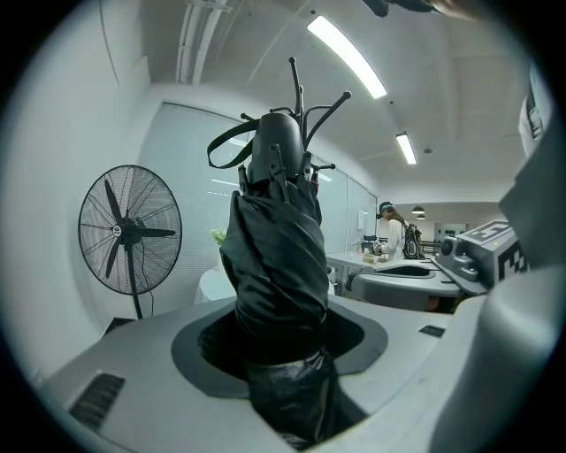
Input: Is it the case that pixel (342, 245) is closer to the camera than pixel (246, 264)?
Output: No
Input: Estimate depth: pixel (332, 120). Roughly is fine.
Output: 8 feet
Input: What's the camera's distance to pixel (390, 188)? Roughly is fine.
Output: 12 feet
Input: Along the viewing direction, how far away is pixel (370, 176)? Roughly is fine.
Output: 12 feet
